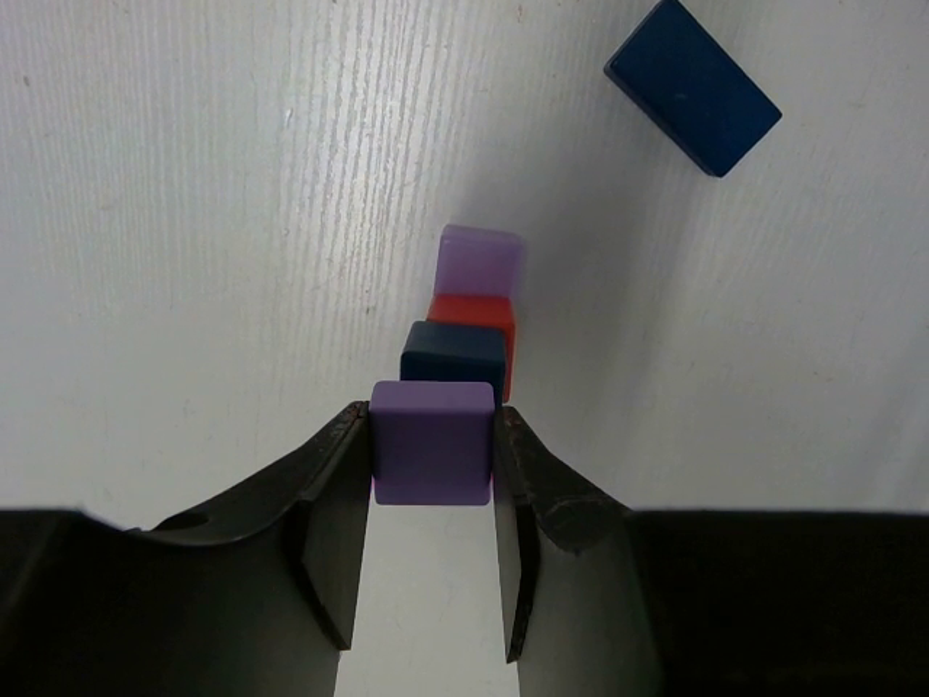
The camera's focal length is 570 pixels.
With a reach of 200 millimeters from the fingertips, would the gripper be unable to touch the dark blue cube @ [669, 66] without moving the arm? no
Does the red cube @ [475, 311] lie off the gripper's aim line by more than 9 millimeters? yes
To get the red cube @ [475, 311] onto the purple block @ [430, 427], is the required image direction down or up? down
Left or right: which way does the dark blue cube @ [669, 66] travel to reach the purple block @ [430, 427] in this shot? left
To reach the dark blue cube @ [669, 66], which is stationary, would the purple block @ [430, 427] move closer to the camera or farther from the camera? farther
